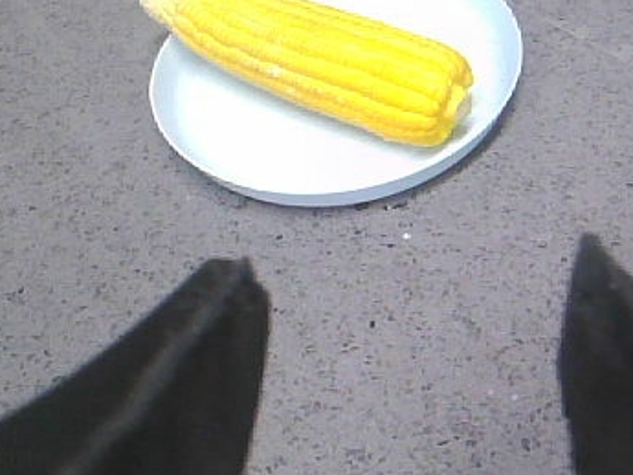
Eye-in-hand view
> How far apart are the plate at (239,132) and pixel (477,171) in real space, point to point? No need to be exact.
116 mm
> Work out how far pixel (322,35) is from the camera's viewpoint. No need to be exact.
402 mm
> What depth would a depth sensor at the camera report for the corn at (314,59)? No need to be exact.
402 mm
